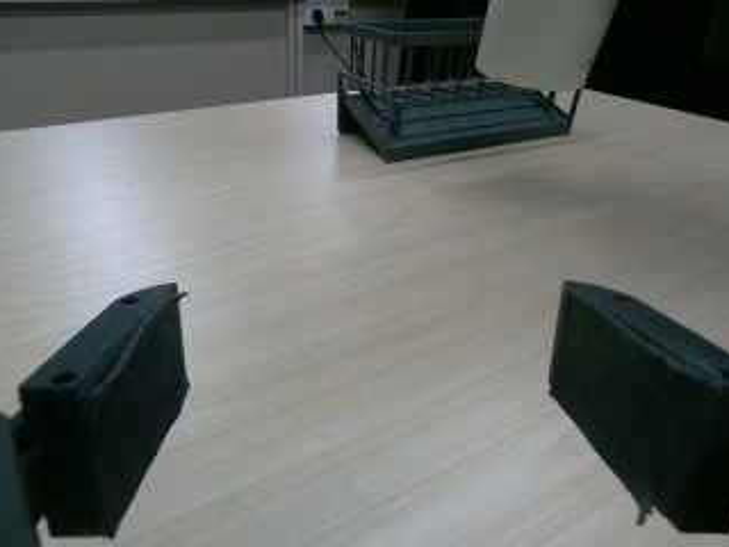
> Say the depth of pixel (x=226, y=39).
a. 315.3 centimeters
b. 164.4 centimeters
b
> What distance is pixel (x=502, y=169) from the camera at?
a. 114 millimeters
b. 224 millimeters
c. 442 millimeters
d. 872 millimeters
c
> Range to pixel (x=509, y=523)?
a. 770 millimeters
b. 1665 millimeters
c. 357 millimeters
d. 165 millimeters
d
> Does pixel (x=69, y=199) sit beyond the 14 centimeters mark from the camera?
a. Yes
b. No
a
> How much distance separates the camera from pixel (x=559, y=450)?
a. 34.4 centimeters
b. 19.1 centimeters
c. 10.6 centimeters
b
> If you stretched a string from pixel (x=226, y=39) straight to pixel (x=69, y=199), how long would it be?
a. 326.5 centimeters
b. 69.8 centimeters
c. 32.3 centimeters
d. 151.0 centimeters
d
